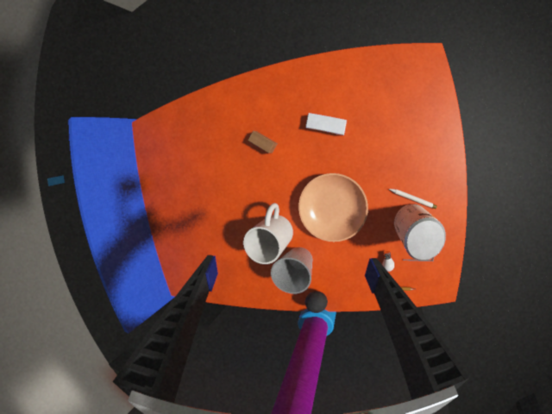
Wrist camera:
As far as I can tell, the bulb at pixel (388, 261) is 42 cm from the camera.
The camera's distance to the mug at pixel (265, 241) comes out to 52 cm.
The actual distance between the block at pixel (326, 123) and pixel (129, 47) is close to 186 cm.
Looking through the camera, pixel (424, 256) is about 32 cm away.
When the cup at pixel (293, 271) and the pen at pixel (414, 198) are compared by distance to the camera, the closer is the pen.
